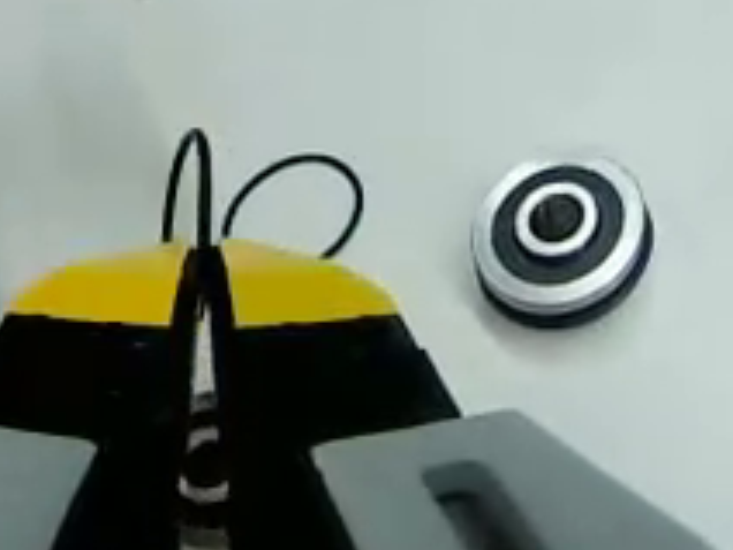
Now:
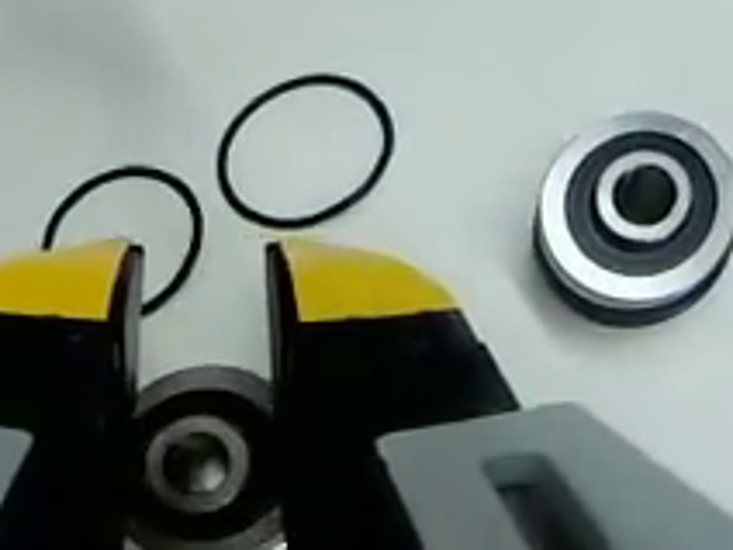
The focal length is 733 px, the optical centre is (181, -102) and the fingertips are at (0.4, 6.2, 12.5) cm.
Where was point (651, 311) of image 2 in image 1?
[575, 313]
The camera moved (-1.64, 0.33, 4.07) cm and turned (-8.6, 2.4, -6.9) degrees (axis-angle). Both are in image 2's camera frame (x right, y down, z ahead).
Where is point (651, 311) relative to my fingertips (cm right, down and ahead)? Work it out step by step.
In image 1: (575, 313)
Lens distortion: too large to triangulate
Depth ≈ 9.7 cm
Right of the camera ≈ 8.5 cm
Down from the camera ≈ 7.5 cm
From the fingertips = (right, down, depth) − fingertips = (8.5, 7.5, 9.7) − (0.4, 6.2, 12.5) = (8.1, 1.3, -2.8) cm
Between the fingers? no
